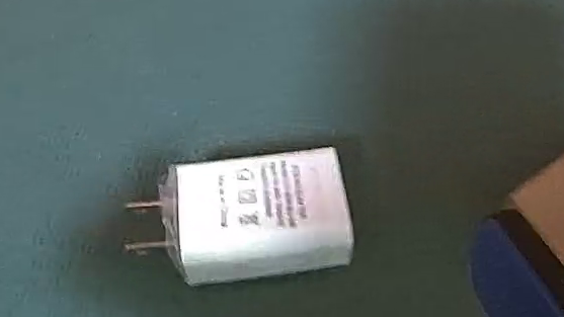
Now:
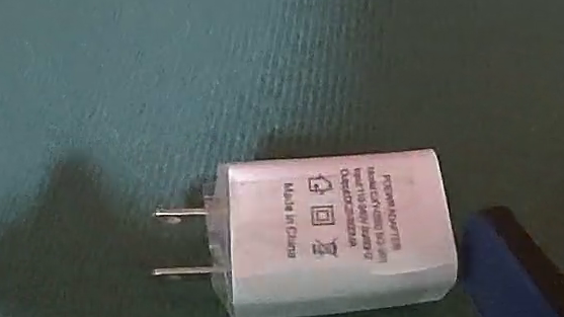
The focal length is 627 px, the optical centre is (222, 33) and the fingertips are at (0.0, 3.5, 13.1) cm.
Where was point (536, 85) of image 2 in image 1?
[439, 95]
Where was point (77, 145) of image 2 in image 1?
[65, 164]
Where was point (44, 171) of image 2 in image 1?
[38, 186]
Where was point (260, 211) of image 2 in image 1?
[200, 197]
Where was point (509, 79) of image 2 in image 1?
[416, 92]
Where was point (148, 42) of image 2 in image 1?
[122, 83]
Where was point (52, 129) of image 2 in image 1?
[44, 154]
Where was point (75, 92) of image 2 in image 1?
[63, 125]
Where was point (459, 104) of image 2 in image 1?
[377, 113]
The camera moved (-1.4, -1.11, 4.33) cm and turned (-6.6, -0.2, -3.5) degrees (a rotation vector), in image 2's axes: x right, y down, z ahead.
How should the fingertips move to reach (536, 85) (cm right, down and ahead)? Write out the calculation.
Match in image 1: (439, 95)
Lens distortion: too large to triangulate
Depth by eye ~ 15.1 cm
Right of the camera ~ 8.3 cm
Down from the camera ~ 1.4 cm
Offset = (right, down, depth) - fingertips = (8.3, 1.4, 15.1) - (0.0, 3.5, 13.1) = (8.3, -2.1, 2.0) cm
Between the fingers? no
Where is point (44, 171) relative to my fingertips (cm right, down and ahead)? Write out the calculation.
Match in image 1: (38, 186)
Lens distortion: noticeable, but triangulation still works here
Without the rotation = (38, 186) rotated by (6.6, 0.2, 3.5) degrees = (37, 100)
Shift in y = 100 - 171 = -71 px
Pixels from centre = 100 - 33 = 67 px
Depth = (focal length * move down - pixels from centre * move ahead) / shift = (627 * (-1.11) - 67 * 4.33) / (-71) = (-695.97 - 290.11) / (-71) = -986.08 / (-71) = 13.9 cm
Right of the camera ~ -4.1 cm
Down from the camera ~ 3.2 cm
Offset = (right, down, depth) - fingertips = (-4.1, 3.2, 13.9) - (0.0, 3.5, 13.1) = (-4.1, -0.3, 0.8) cm
Between the fingers? maybe
